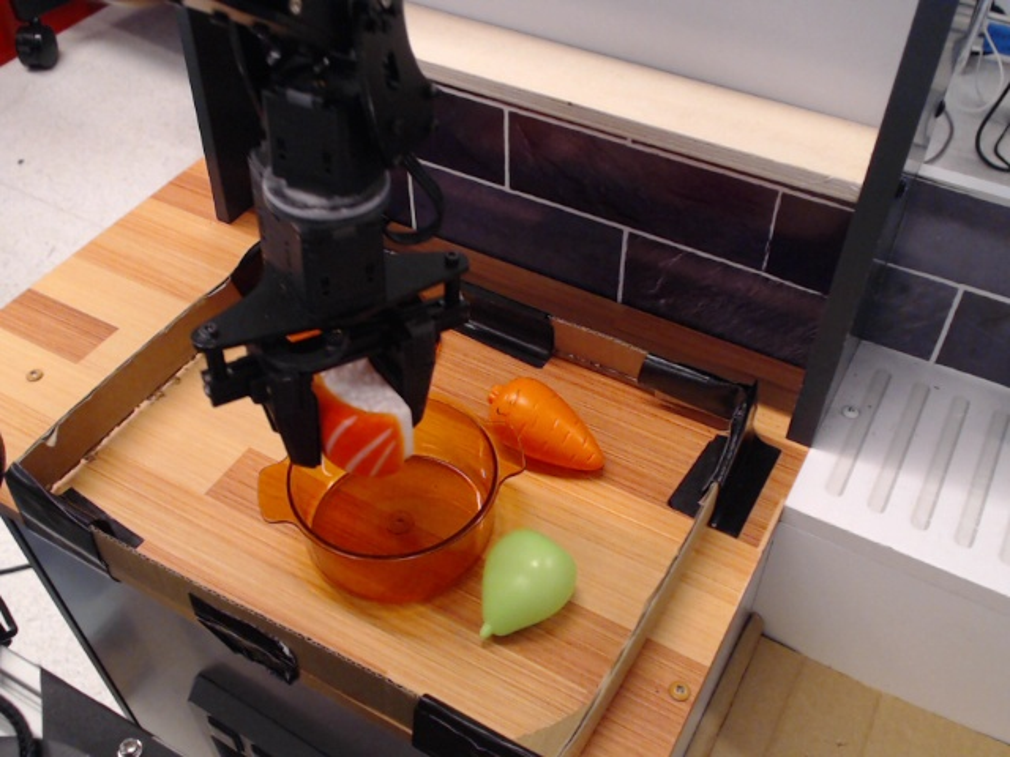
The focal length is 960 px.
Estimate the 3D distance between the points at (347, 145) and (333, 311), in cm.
6.3
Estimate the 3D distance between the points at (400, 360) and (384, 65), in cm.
11.1
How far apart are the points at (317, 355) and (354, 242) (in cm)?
5.0
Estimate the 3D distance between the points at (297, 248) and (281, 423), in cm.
6.6
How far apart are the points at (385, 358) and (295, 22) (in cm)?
15.8
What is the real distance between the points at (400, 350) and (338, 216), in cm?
7.5
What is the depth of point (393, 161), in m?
0.292
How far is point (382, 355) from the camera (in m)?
0.371
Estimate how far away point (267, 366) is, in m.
0.324
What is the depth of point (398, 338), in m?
0.349
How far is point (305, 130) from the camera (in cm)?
27.9
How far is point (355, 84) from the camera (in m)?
0.277
